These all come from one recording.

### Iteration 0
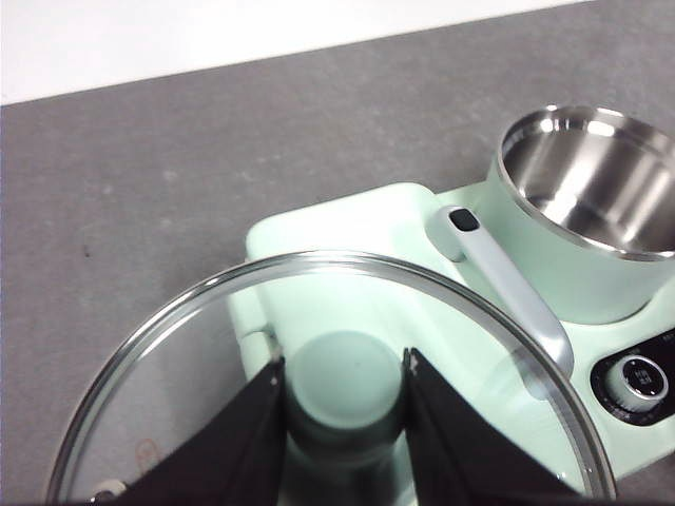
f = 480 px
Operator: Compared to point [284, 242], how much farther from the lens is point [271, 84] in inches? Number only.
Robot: 11.3
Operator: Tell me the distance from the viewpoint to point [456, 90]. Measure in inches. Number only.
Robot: 26.0
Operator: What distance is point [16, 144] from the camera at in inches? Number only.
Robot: 21.8

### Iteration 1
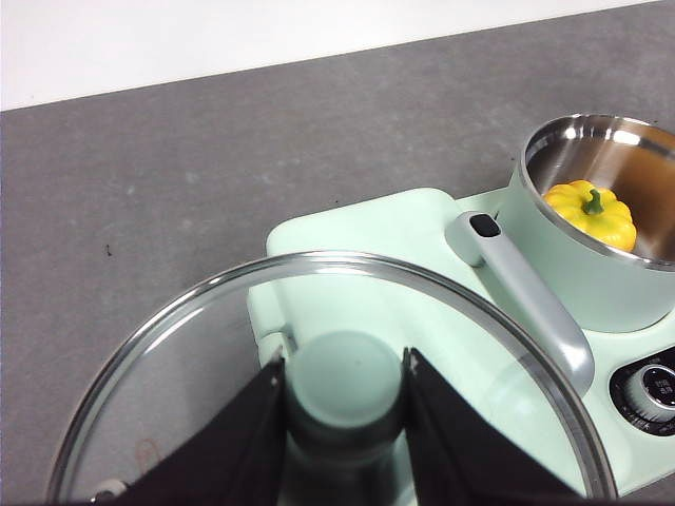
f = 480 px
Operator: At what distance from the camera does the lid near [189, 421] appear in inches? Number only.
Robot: 6.4

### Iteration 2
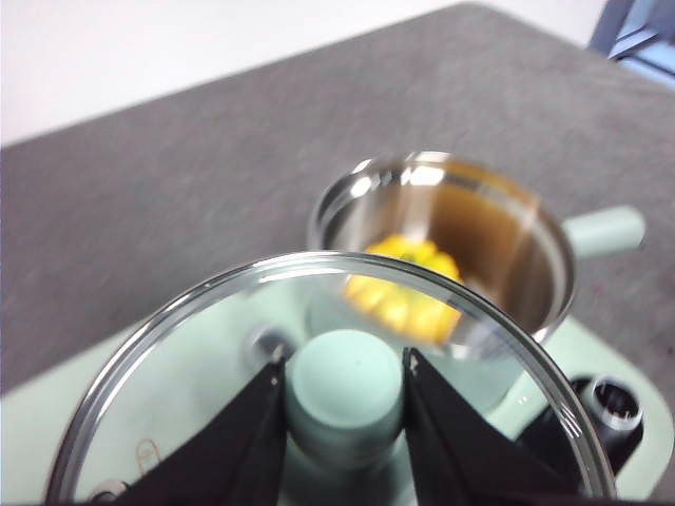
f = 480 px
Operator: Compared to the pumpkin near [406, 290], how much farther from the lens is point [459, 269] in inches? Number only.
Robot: 6.6

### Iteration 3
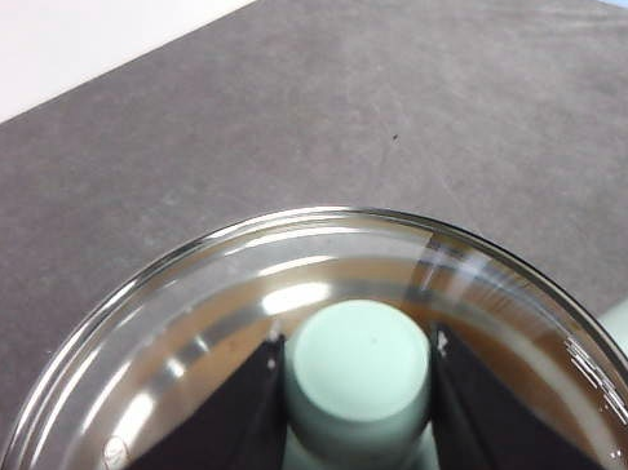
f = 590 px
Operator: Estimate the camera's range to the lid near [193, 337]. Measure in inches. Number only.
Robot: 7.2
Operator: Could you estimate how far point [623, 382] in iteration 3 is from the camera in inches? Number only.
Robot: 6.2
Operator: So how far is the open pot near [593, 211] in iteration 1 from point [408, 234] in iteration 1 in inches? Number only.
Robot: 5.6
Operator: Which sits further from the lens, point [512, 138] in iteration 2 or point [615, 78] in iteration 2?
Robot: point [615, 78] in iteration 2
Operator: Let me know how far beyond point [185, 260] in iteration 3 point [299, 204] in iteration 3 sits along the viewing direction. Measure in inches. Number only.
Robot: 10.2
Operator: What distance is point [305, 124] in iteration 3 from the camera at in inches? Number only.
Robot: 20.5
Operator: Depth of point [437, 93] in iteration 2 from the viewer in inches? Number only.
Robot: 27.2
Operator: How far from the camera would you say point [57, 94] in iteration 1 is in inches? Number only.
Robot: 24.2
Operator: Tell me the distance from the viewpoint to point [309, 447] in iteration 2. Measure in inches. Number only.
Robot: 4.3
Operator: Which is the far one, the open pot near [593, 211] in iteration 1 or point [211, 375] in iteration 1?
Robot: open pot near [593, 211] in iteration 1
